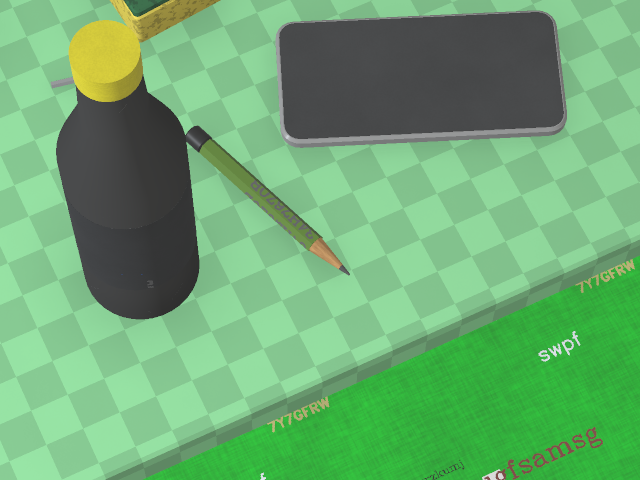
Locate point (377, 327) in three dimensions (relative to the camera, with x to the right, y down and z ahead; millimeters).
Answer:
(30, 45, 1071)

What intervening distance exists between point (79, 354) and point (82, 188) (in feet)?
0.482

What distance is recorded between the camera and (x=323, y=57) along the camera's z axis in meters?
1.124

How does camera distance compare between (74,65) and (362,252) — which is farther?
(362,252)

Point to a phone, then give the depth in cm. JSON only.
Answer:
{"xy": [419, 79], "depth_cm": 112.0}

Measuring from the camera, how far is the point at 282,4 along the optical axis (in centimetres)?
114.6

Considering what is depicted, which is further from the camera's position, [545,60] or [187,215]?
[545,60]

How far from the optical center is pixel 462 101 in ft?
3.657

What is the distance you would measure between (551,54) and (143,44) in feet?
0.726

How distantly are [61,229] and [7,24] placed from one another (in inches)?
5.01

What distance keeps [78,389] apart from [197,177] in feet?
0.433

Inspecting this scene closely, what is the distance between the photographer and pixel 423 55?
1.125 metres

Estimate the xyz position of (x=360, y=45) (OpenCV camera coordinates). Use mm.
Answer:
(22, -105, 1127)

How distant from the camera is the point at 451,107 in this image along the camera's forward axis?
3.652ft

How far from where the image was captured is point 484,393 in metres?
1.948

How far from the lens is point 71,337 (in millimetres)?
1067

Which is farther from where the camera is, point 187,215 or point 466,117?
point 466,117

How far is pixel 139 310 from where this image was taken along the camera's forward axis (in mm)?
1060
